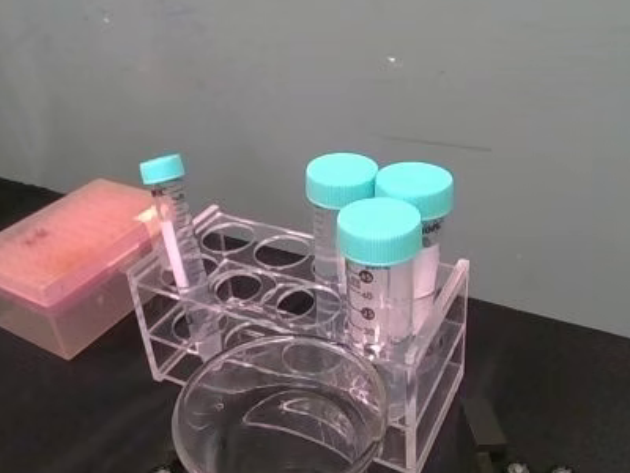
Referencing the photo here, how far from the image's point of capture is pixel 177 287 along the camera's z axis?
318 mm

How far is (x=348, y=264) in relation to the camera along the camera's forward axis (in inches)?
9.87

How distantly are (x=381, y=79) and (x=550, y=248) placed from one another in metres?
0.249

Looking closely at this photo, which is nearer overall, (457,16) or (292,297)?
(292,297)

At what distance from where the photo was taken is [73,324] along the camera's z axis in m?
0.358

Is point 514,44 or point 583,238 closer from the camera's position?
point 514,44

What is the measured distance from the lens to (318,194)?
0.280 metres

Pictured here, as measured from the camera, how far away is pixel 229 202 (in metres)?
0.849

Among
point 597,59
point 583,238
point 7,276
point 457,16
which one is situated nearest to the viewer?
point 7,276

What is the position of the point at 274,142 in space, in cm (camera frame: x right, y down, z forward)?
(-5.0, -11.6, 75.8)

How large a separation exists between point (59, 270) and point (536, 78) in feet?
1.473

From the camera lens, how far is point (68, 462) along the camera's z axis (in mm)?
308

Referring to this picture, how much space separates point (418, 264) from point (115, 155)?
0.735 meters

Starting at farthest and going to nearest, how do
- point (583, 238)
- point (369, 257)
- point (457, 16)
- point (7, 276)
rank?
point (583, 238)
point (457, 16)
point (7, 276)
point (369, 257)

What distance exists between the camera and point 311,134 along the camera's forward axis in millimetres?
726

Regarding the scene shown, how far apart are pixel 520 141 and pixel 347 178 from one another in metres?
0.392

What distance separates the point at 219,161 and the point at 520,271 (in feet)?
1.304

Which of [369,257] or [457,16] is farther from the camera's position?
[457,16]

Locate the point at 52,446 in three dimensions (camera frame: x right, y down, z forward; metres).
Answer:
(-0.134, 0.107, 0.316)

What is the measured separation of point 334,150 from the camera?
28.40 inches

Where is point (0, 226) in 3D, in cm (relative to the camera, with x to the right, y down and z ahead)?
(-26.2, -0.8, 50.6)

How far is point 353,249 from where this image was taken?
0.242 metres

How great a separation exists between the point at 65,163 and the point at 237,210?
0.335m
